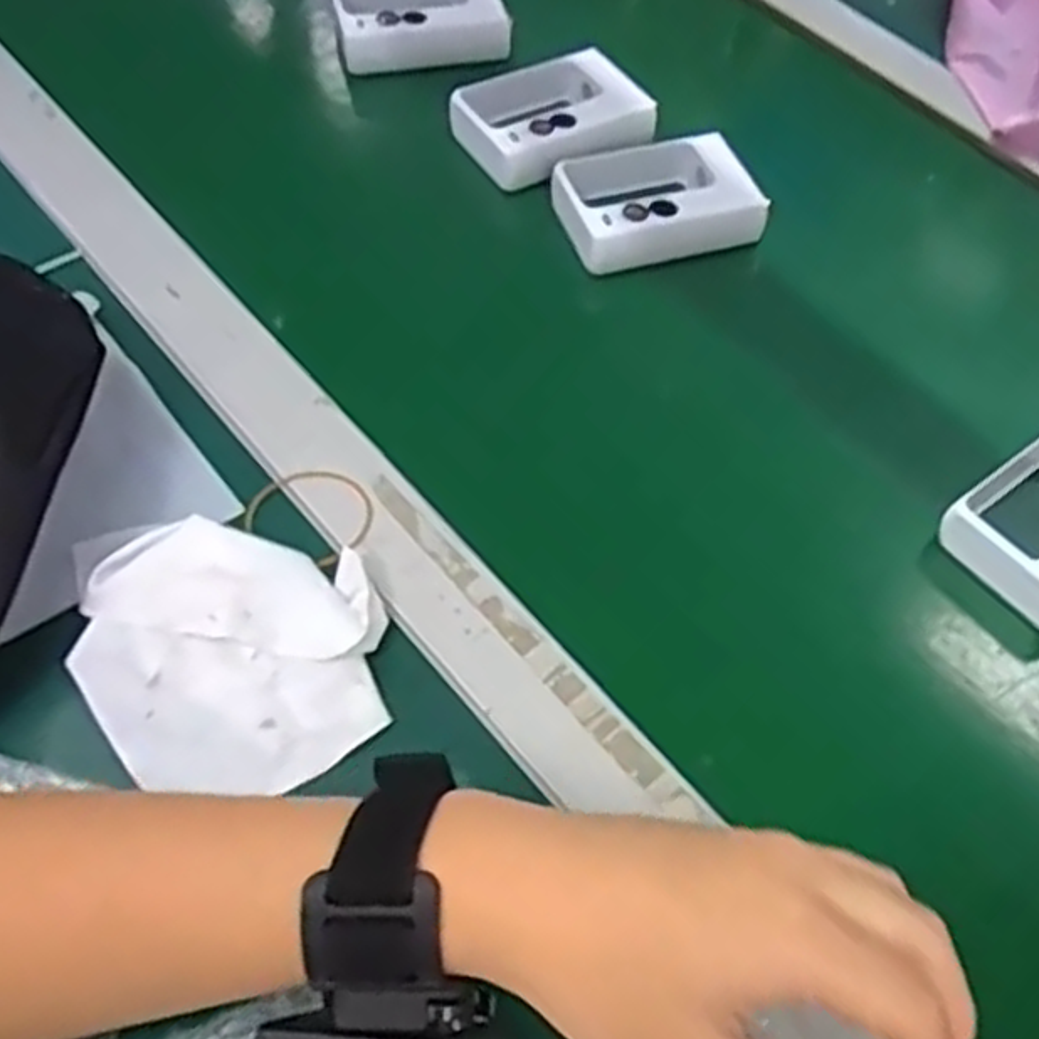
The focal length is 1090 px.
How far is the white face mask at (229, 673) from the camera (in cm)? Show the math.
Edge pixels: (73, 646), (378, 646)
Physical size ≈ 11.1 cm
Size in pixels = 378 − 73 = 305 px
Depth = focal length × physical size / size in pixels = 1090 × 11.1 / 305 = 39.7 cm
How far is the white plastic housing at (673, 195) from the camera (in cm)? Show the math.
Edge pixels: (561, 224), (757, 184)
Physical size ≈ 10.5 cm
Size in pixels = √((757 − 561)² + (224 − 184)²) = 200 px
Depth = focal length × physical size / size in pixels = 1090 × 10.5 / 200 = 57.2 cm
